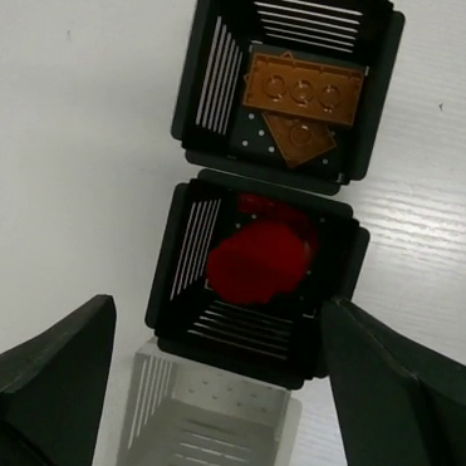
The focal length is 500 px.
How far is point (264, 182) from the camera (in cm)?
21.1
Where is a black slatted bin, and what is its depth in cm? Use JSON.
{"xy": [338, 21], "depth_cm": 23.0}
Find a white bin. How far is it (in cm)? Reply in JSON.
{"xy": [207, 438], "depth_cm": 30.6}
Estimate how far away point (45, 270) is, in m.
0.35
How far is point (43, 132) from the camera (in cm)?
33.9
